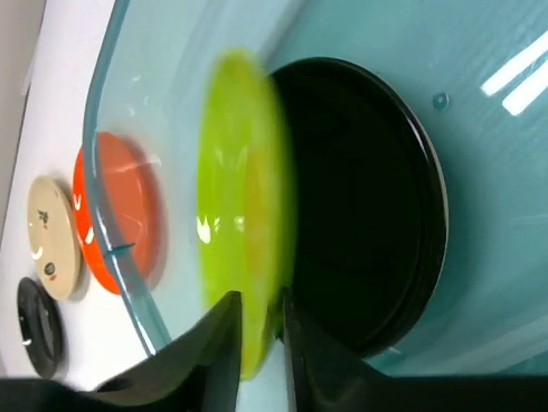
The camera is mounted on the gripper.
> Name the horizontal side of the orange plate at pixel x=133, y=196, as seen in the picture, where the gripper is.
Right.
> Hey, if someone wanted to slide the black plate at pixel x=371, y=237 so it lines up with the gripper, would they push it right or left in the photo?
Left.
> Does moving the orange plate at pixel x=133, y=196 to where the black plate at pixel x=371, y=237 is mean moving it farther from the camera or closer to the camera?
Closer.
